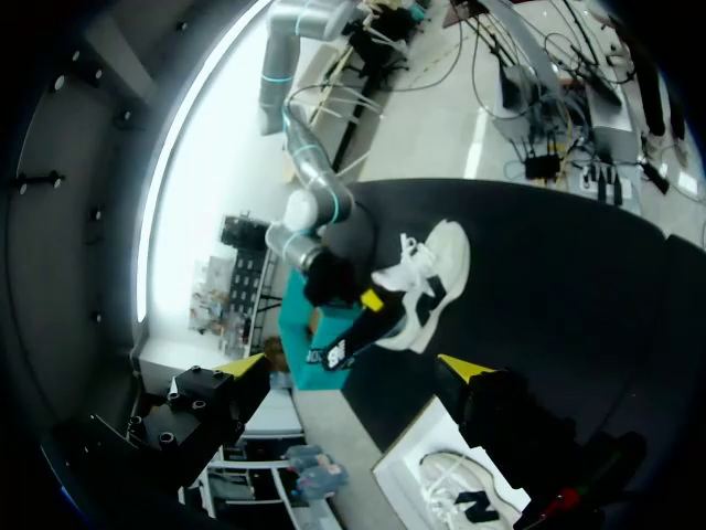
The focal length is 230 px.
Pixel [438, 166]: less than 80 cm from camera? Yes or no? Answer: No.
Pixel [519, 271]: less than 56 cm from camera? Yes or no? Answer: Yes.
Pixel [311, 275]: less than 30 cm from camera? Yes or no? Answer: No.
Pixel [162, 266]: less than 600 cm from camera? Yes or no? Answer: Yes.
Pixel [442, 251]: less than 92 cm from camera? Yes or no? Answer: Yes.
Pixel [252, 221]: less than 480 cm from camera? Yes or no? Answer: Yes.
